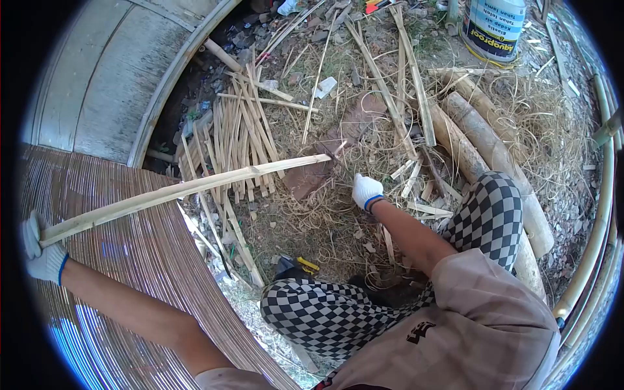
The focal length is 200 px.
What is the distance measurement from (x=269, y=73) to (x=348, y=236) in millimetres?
1087

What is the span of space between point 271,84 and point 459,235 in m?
1.040

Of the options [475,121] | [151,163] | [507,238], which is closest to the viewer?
[507,238]

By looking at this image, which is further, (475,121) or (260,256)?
(260,256)

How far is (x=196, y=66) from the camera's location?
1788 millimetres

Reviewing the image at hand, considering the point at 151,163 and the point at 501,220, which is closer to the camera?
the point at 501,220

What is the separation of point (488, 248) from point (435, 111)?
0.497m

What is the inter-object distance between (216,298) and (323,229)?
0.596 metres

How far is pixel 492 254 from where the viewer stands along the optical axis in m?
0.236

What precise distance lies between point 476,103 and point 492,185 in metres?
0.475

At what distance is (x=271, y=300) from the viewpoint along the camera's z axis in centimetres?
37.3

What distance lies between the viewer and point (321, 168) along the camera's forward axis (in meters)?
0.748

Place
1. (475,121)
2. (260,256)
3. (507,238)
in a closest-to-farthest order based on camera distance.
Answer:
(507,238) → (475,121) → (260,256)

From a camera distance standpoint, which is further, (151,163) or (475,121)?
(151,163)

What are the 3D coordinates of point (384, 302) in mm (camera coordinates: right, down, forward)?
(218, 405, 634)

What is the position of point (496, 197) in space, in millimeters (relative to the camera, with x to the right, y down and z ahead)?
(266, 6, 226)

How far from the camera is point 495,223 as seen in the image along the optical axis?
0.228 meters

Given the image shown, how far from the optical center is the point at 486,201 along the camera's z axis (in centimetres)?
24.1

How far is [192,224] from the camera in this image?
1.013 meters

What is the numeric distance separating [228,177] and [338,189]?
44.0 centimetres

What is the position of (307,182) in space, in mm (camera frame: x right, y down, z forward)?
(-69, -39, 761)

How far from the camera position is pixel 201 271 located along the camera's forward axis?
76.9 cm

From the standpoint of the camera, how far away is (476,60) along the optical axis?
0.548 meters
